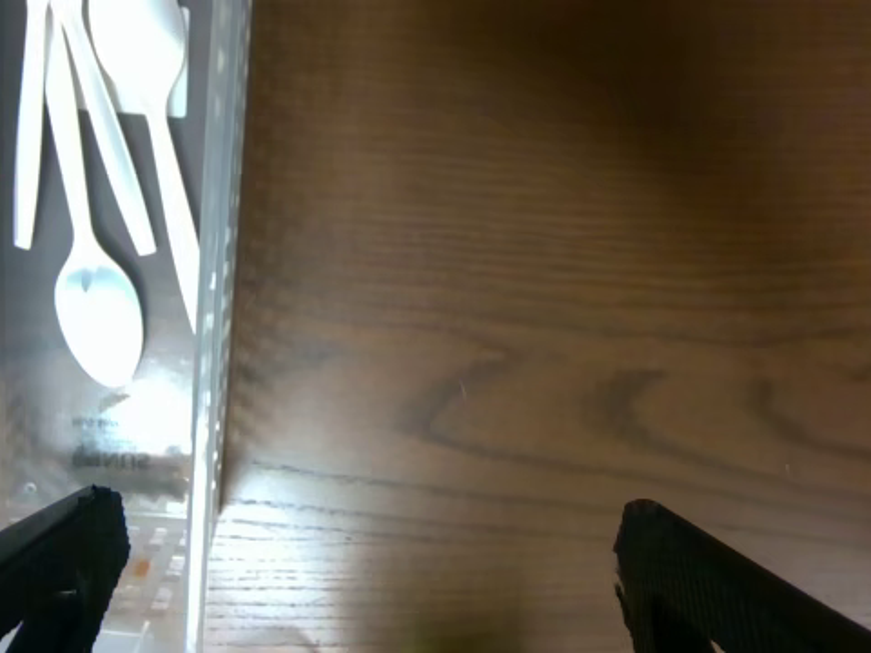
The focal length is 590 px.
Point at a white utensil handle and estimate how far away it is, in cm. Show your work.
Location: (176, 205)
Endpoints: (155, 109), (197, 308)
Apparent span = sqrt((197 - 155)**2 + (308 - 109)**2) = 203 px
Actual span ~ 8.7 cm
Distance = focal length * actual span / apparent span = 590 * 8.7 / 203 = 25.3 cm
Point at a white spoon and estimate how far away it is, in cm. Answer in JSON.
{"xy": [95, 298], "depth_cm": 26.1}
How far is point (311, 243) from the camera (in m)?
0.269
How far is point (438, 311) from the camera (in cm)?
27.7
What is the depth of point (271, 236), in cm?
26.7
